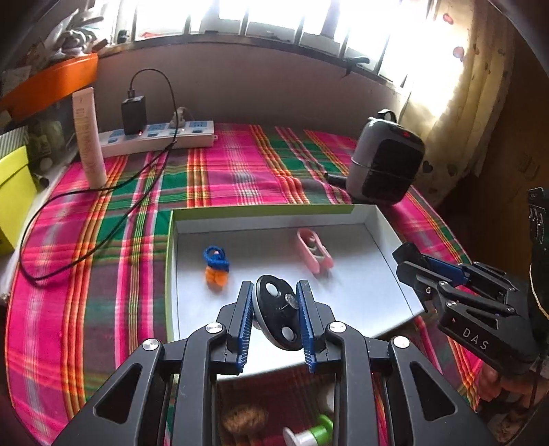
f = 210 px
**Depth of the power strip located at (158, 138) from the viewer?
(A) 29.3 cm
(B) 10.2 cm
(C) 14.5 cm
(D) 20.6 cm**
A

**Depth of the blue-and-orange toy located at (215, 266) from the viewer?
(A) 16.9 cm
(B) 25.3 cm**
A

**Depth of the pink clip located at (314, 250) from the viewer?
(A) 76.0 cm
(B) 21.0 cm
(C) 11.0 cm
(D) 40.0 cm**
B

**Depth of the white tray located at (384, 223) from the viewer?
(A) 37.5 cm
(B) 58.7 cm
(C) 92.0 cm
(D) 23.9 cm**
D

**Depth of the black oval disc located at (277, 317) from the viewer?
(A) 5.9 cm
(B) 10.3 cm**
B

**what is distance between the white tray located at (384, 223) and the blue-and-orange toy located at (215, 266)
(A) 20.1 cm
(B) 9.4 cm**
A

